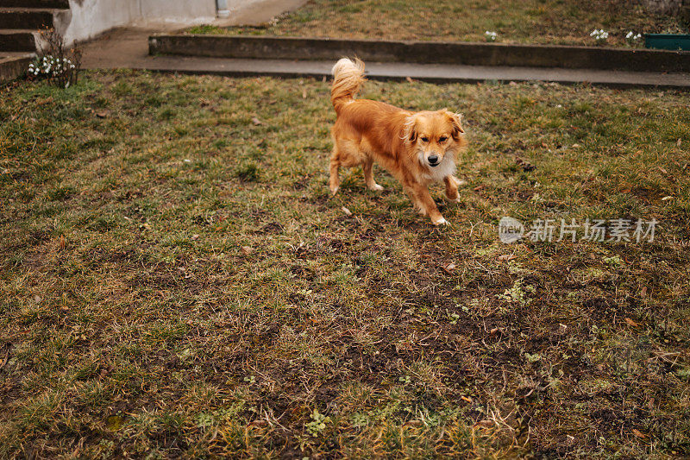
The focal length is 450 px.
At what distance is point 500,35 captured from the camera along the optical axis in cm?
889

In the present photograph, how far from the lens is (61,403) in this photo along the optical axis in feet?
8.39

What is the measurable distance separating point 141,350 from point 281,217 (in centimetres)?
179

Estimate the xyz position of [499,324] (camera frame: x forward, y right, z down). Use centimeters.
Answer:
(303, 105, 64)

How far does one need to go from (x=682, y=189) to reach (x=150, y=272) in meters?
4.70

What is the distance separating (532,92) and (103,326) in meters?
6.30

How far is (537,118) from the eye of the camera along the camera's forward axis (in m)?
5.71

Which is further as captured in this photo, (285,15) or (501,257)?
(285,15)

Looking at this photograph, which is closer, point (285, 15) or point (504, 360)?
point (504, 360)

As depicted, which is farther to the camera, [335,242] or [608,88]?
[608,88]

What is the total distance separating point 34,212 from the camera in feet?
14.1

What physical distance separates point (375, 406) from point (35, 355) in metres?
2.21

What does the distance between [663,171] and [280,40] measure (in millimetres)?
6576

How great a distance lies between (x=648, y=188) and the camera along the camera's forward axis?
13.6ft

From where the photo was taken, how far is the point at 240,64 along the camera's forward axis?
26.6 ft

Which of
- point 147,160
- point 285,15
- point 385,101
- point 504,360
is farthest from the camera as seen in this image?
point 285,15

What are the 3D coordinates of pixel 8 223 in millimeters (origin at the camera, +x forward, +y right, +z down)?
(4184, -3160, -65)

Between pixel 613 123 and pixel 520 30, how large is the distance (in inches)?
183

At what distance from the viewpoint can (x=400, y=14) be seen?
34.9 ft

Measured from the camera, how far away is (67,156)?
17.4 feet

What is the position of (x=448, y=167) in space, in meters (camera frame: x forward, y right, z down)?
(3.86, 0.90, -0.54)

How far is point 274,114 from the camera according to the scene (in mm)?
6434

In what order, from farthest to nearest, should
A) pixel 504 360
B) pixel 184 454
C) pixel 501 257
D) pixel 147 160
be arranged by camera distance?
pixel 147 160 → pixel 501 257 → pixel 504 360 → pixel 184 454
